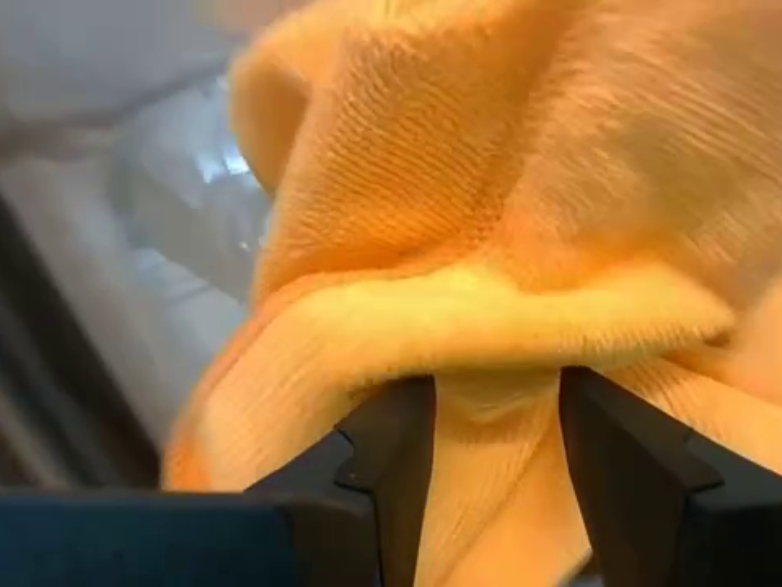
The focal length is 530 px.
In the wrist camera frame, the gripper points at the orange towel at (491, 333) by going up.
